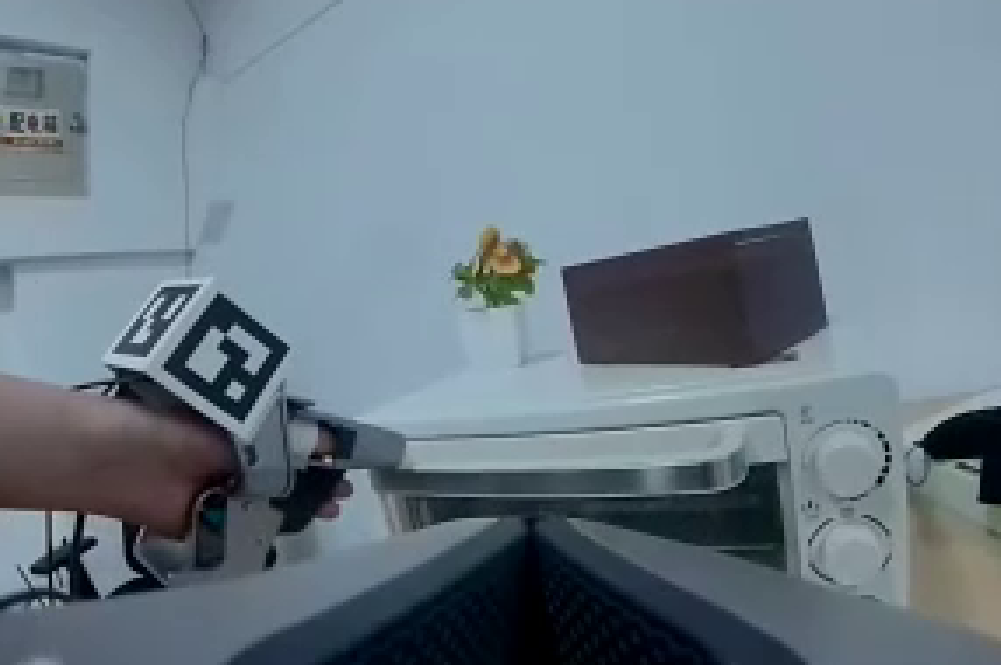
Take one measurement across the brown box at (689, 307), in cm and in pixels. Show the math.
Actual size: about 22.5 cm
Edges: (572, 331), (819, 282)
Apparent size = sqrt((819 - 572)^2 + (331 - 282)^2) = 252 px
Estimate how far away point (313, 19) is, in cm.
157.8
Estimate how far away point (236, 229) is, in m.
1.786
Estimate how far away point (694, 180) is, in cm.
109.4
